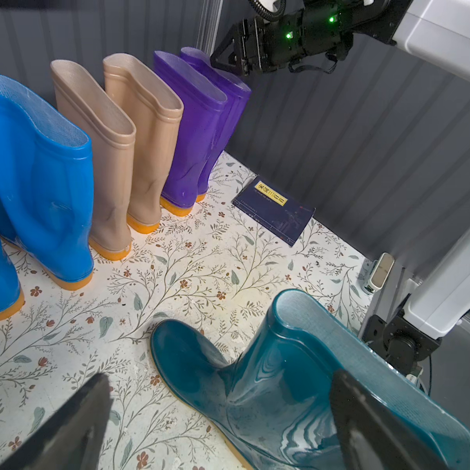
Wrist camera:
Operator: The blue boot near 34,147 is fixed in place. Closer to the camera or farther from it: which way does the glossy purple rubber boot near 204,100 have to go to reach it?
Robot: closer
Operator: Which vertical direction in the frame moves the gripper away from the glossy purple rubber boot near 204,100?
Robot: down
Operator: Going by the photo, to move the blue boot near 34,147 to where the glossy purple rubber boot near 204,100 is, would you go right or left?
Robot: right
Operator: Is it left or right that the wall-side beige boot near 86,106 needs to move in order to be horizontally centred in the image?
Robot: right
Operator: When the blue boot near 34,147 is moved to the corner beige boot near 141,93, does it go right or left in the photo?
Robot: right
Operator: Moving forward 20 cm, would the gripper's fingertips go farther than the corner beige boot near 141,93?
Robot: no
